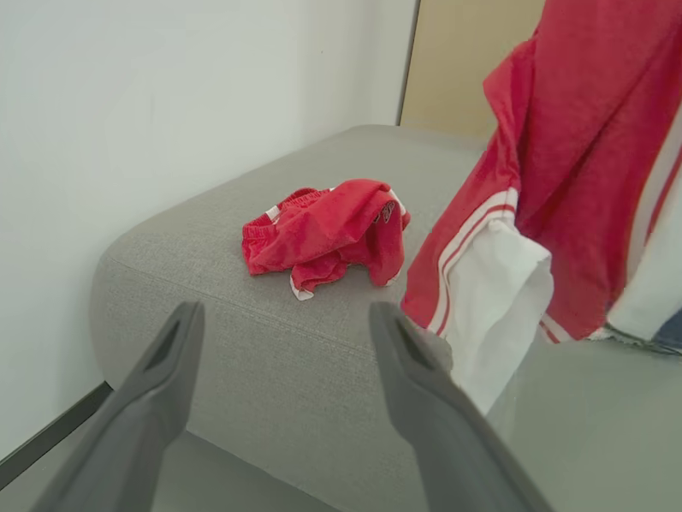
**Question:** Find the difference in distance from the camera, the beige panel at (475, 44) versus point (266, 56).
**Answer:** 27.0 inches

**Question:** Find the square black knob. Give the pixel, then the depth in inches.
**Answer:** I don't see any square black knob in this image.

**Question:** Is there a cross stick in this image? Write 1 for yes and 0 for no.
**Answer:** 0

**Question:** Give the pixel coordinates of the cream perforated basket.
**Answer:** This image doesn't seem to have a cream perforated basket in it.

